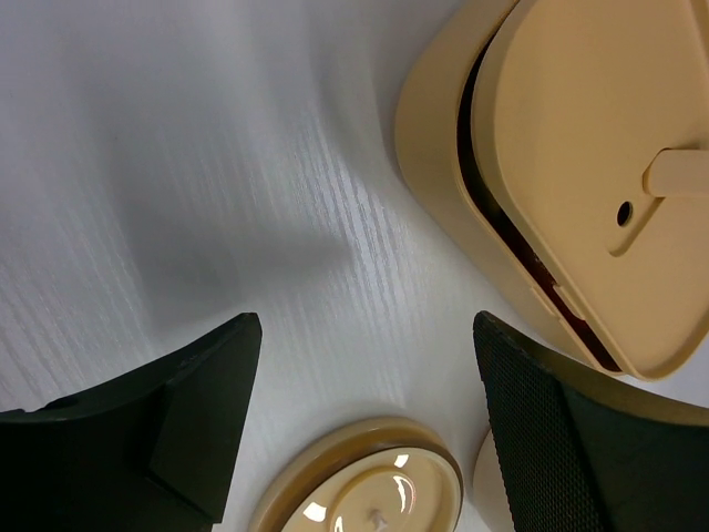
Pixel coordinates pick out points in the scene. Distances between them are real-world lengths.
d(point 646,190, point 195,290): 6.8 inches.
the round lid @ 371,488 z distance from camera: 8.0 inches.
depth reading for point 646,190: 6.5 inches.
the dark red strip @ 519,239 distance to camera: 5.9 inches.
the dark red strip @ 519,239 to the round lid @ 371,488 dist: 5.3 inches.
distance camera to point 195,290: 6.0 inches.
